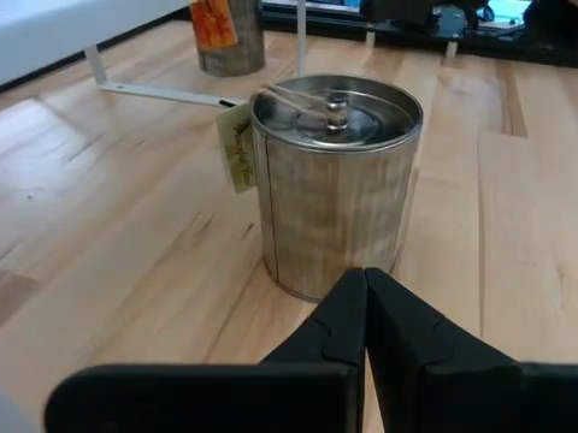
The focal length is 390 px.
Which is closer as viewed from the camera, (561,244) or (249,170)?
(249,170)

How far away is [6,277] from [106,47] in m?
0.416

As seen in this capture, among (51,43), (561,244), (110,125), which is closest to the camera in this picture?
(51,43)

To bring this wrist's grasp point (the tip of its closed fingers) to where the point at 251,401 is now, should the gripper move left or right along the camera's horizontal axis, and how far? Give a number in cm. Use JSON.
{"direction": "left", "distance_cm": 2.5}

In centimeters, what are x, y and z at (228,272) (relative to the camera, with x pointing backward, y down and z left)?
(-23.3, 3.3, 3.5)

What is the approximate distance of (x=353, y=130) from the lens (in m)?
0.175

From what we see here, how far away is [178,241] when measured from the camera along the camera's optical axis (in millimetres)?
255

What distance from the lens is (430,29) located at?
53.2 centimetres

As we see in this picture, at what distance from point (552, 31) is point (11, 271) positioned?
318 mm

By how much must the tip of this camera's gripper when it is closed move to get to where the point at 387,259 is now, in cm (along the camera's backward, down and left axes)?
(-10.0, 0.3, -3.2)

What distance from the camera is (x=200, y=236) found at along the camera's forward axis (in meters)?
0.258

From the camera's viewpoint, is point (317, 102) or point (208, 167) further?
point (208, 167)

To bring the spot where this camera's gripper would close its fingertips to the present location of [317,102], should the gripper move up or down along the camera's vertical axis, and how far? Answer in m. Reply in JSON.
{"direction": "up", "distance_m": 0.075}

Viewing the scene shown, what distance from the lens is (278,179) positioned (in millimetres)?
174

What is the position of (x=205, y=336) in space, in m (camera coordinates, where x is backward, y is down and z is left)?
(-0.201, 0.060, 0.042)

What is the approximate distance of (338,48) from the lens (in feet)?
1.816

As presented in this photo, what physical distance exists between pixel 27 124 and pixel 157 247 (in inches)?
9.01

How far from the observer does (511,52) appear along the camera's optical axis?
0.513m

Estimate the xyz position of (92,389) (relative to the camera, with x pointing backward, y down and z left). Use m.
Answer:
(-0.037, 0.016, 0.018)

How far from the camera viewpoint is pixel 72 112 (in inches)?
15.71

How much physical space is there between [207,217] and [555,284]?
22.4 cm

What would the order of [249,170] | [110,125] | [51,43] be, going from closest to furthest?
[51,43] < [249,170] < [110,125]

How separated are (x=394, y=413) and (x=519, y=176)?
0.291 metres

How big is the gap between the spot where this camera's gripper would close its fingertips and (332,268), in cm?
8.9

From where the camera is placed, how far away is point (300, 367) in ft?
0.116

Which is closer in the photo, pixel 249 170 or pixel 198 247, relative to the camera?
pixel 249 170

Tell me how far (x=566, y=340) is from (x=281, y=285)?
154mm
